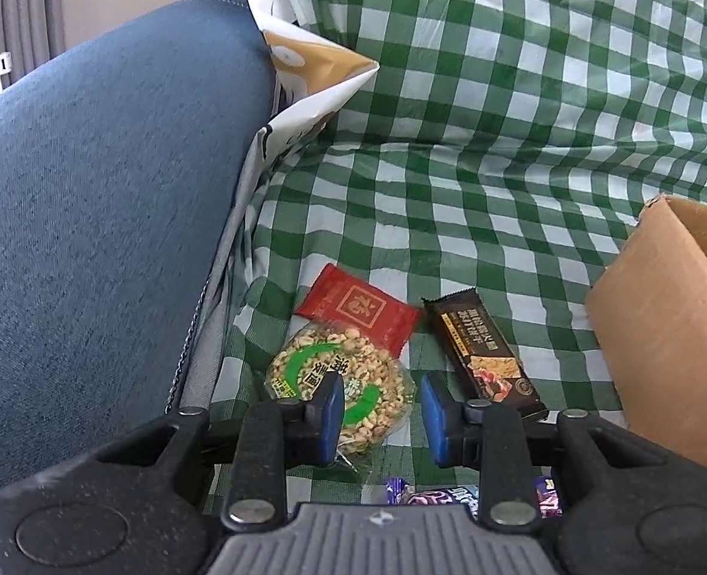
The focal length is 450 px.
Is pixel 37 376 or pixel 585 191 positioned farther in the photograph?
pixel 585 191

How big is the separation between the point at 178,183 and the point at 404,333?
0.19m

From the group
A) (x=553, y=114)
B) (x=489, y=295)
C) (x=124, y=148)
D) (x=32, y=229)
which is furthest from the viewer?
(x=553, y=114)

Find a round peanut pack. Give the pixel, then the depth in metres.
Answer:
(383,379), 0.261 metres

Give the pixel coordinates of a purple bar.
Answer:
(438,498)

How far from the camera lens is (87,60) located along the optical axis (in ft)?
0.74

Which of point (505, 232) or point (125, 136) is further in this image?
point (505, 232)

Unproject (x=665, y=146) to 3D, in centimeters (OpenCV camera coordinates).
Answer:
(39.7, -18.0, 44.3)

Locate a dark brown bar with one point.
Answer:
[482, 355]

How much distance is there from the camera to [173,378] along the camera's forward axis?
226 mm

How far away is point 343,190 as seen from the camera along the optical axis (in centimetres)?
42.8

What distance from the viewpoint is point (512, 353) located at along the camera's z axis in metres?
0.30

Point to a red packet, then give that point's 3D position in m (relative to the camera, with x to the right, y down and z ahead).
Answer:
(358,310), at (0.004, 0.016, 0.314)

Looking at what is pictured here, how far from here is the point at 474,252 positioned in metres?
0.38

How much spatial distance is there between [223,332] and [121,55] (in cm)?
20.4

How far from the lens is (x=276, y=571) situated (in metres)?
0.05

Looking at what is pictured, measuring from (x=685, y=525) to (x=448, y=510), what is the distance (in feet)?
0.12

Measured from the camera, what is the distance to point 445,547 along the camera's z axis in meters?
0.05

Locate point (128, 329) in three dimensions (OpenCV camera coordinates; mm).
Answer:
(-92, 18, 165)

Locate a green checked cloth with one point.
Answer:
(515,86)

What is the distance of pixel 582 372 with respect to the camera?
1.044ft

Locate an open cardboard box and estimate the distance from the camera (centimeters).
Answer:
(689, 319), 23.0 centimeters

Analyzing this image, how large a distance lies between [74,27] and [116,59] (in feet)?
1.98
